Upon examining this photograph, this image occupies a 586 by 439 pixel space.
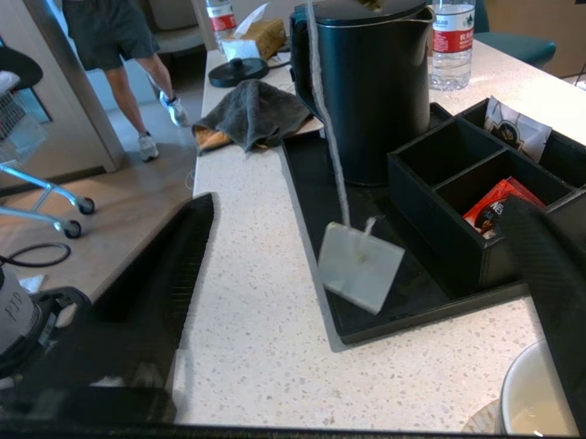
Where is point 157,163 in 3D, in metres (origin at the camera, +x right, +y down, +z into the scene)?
(-0.907, -0.380, 2.759)

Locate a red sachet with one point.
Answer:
(495, 204)

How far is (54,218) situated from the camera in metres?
2.208

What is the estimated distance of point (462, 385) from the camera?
0.267 metres

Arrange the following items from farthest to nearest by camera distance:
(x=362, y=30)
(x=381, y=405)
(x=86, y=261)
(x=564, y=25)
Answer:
(x=564, y=25), (x=86, y=261), (x=362, y=30), (x=381, y=405)

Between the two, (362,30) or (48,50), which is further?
(48,50)

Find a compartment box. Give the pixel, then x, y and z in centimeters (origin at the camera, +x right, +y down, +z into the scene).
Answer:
[547,177], at (20.4, -3.4, 30.0)

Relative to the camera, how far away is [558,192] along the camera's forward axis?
0.292 meters

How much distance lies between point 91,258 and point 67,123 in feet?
3.237

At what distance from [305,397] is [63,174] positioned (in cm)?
288.4

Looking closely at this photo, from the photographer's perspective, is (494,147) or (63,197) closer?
(494,147)

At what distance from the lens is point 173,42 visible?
3902mm

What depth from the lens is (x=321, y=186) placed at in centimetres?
50.0

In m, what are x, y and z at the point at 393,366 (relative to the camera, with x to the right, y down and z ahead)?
(0.076, 0.111, 0.292)

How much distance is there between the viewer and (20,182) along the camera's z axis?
2.753 metres

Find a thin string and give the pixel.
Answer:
(327, 122)

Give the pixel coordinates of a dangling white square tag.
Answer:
(358,265)

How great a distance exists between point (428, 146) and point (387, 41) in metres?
0.114

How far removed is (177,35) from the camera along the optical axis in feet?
13.026

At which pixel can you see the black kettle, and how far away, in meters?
(364,91), 0.412 meters

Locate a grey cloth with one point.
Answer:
(251,113)

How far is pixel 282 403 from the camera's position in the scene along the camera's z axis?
0.291m

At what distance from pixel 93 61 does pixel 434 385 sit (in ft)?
8.661
